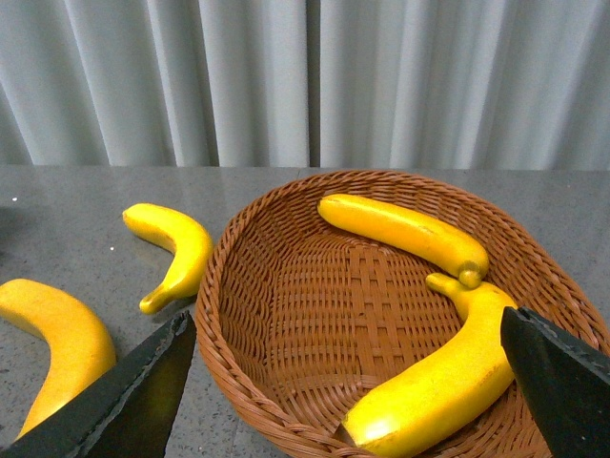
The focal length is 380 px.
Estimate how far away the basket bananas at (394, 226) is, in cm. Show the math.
Actual size ≈ 17.3 cm
Edges: (328, 195), (487, 270)
Apparent size = √((487 - 328)² + (270 - 195)²) = 176 px
Distance from the camera = focal length × actual size / apparent size = 380 × 17.3 / 176 = 37.4 cm
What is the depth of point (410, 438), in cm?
18.7
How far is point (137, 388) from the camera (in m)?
0.072
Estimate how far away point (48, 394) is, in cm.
21.9
